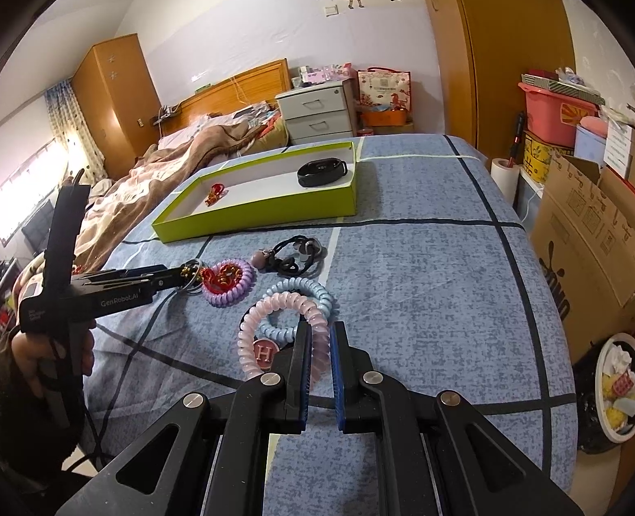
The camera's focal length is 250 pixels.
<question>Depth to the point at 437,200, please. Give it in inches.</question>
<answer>approx. 9.2in</answer>
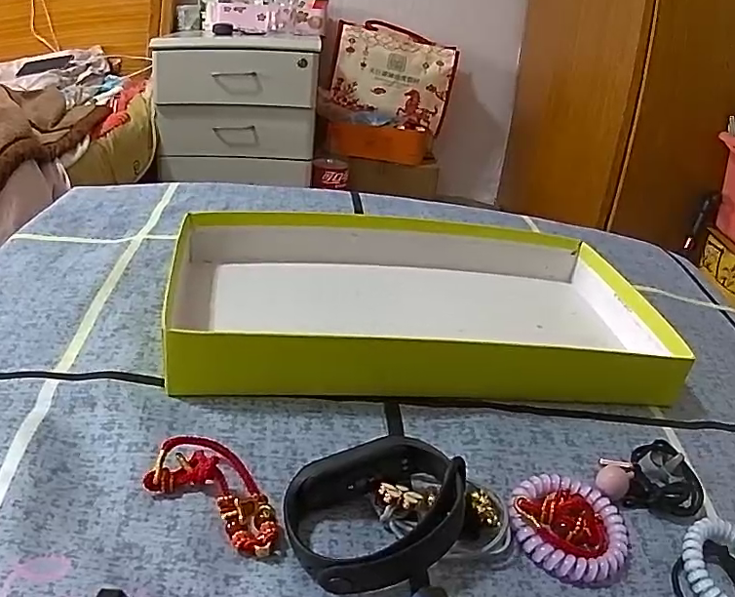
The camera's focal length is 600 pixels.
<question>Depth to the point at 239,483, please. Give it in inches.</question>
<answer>approx. 8.4in</answer>
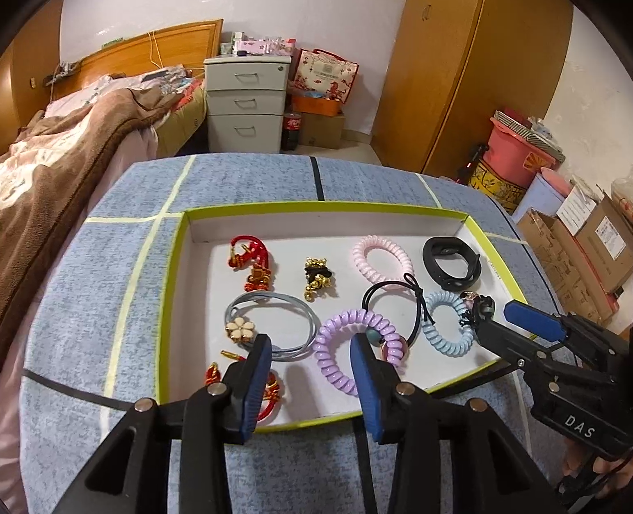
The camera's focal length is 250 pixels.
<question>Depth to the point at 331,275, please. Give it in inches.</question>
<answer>approx. 7.2in</answer>
